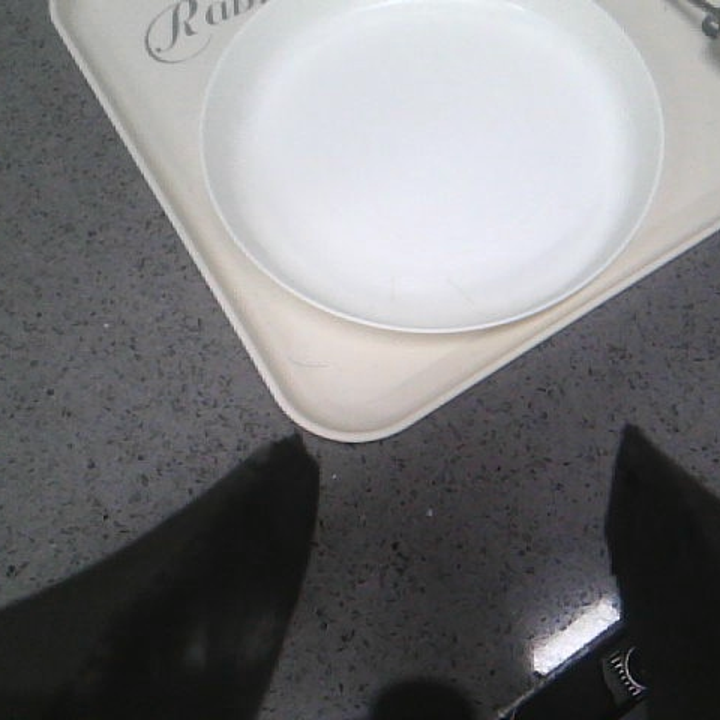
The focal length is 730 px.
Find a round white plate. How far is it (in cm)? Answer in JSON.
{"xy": [434, 165], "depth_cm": 31.0}
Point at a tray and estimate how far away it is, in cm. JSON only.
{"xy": [353, 383], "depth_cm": 27.5}
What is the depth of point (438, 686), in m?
0.238
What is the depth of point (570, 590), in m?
0.250
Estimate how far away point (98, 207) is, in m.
0.303
